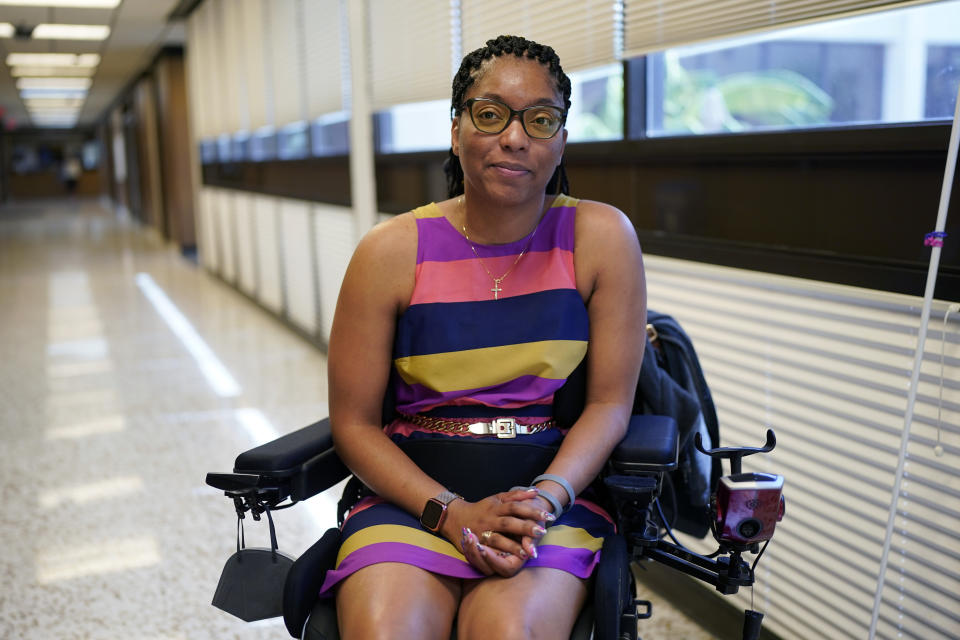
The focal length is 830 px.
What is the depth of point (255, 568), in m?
1.439
